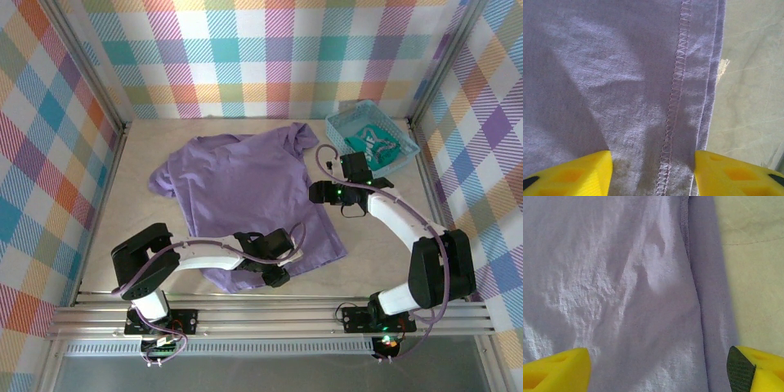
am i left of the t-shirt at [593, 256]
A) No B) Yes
A) No
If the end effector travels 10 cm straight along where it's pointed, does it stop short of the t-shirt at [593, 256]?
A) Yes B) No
A) Yes
